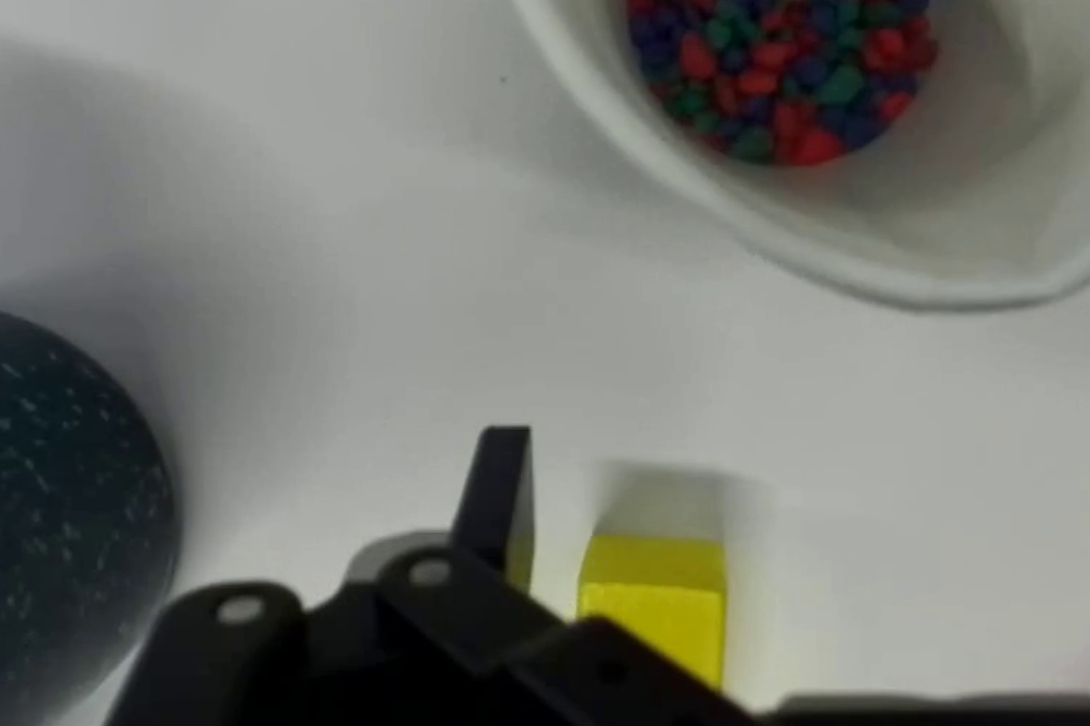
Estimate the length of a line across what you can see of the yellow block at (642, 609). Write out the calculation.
Real size ≈ 2.8 cm
Opposite edges: (578, 606), (725, 614)
Apparent size = √((725 - 578)² + (614 - 606)²) = 147 px
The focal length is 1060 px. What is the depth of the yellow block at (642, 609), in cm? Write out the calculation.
Distance from the camera = focal length · real size / apparent size = 1060 · 2.8 / 147 = 20.2 cm
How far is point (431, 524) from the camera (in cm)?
23.4
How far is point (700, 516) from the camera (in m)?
0.23
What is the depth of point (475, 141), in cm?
22.1
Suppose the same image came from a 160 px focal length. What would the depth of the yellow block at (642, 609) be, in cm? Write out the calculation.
Distance from the camera = focal length · real size / apparent size = 160 · 2.8 / 147 = 3.0 cm
